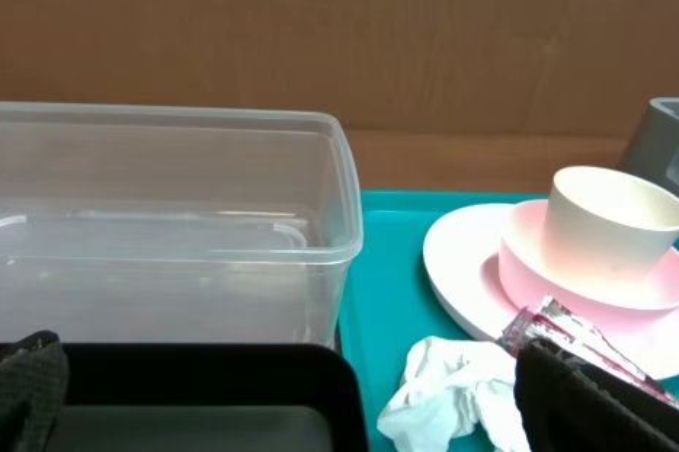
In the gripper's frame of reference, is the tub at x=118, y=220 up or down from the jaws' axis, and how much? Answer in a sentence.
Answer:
The TCP, moving up or down in the gripper's own frame to center on the tub at x=118, y=220, needs to go 13.2 cm down.
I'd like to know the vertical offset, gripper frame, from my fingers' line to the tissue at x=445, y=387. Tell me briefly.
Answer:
Around 11.1 cm down, I think.
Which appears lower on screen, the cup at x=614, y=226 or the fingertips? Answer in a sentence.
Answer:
In the image, the fingertips appear lower than the cup at x=614, y=226.
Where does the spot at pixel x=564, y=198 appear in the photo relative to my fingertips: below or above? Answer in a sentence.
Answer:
In the photo, the spot at pixel x=564, y=198 is above the fingertips.
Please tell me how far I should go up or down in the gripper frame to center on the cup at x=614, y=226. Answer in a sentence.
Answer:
The gripper's vertical error to the cup at x=614, y=226, expressed in its own frame, is 6.7 cm down.
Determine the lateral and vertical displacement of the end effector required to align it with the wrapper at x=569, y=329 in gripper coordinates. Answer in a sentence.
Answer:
The gripper should go 14.3 cm to the right and 9.8 cm down.
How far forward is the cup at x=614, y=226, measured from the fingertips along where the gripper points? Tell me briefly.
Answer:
Close to 16.9 cm.
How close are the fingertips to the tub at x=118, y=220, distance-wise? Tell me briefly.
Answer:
About 35.3 cm from the tub at x=118, y=220.
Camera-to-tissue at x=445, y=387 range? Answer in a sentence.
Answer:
It's roughly 22.5 cm from the lens.
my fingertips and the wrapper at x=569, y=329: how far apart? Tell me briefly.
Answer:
Estimated at 20.9 cm.
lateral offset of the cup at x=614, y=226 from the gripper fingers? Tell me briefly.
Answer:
Around 18.9 cm to the right.
